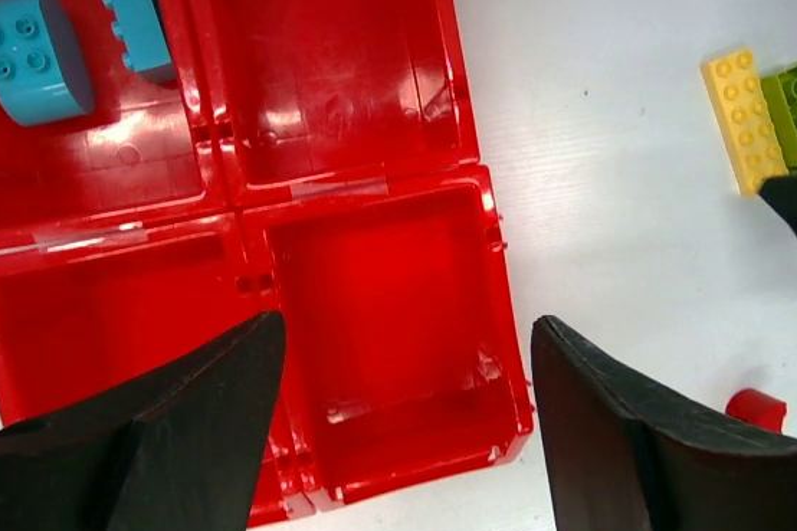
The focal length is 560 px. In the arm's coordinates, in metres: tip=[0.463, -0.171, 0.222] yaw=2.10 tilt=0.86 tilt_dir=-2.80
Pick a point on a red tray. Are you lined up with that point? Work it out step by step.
Red tray: pixel (345, 51)
Where the gripper would land, going straight down: (348, 275)
Gap right in the image ≈ -0.002 m
Gap up in the image ≈ 0.132 m
Image right, in the arm's axes = (cos(yaw), sin(yaw)) = (cos(2.10), sin(2.10)) = (-0.505, 0.863)
Image up, in the arm's axes = (-sin(yaw), cos(yaw)) = (-0.863, -0.505)
Move = gap right × image right + gap up × image up = -0.002 × (-0.505, 0.863) + 0.132 × (-0.863, -0.505) = (-0.113, -0.068) m
New position = tip + move = (0.463, -0.171) + (-0.113, -0.068) = (0.350, -0.239) m
Distance to move = √((-0.113)² + (-0.068)²) = 0.132 m
Lined up (within 0.02 m)? 0.132 ≥ 0.02, so no
